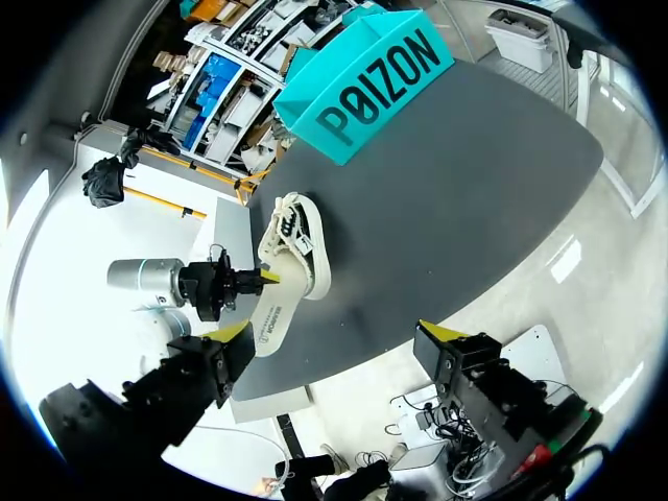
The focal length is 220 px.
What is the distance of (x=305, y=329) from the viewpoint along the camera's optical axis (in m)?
0.432

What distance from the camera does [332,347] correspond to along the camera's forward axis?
37.6cm

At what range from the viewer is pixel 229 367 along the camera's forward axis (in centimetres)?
7.7

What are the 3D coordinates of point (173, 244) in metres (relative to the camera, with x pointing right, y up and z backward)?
(-1.460, 0.033, -1.597)

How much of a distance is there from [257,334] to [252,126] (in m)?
2.680

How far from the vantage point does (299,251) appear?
41.4 cm

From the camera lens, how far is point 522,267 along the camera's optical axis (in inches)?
26.98

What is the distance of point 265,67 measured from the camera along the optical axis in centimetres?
149.0

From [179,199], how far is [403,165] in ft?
8.024

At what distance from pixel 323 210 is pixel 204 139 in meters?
2.302

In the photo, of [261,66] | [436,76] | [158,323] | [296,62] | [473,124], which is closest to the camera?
[473,124]

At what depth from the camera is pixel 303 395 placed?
1.298 m

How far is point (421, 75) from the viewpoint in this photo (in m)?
0.330

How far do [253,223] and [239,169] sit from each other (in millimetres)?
2163

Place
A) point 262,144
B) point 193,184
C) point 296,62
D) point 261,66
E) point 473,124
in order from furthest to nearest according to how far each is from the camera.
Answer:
point 262,144, point 193,184, point 261,66, point 296,62, point 473,124

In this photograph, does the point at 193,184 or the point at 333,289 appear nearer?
the point at 333,289

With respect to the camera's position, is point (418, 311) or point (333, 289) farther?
point (333, 289)

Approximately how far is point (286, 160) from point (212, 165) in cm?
199.1

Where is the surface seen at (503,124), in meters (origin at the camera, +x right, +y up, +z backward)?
(0.275, 0.203, -0.236)

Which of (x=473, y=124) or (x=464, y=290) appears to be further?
(x=473, y=124)

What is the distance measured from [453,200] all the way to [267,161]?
2557 millimetres

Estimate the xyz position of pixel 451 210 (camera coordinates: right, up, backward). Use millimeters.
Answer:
(170, 56, -287)

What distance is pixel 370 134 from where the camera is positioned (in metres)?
0.424
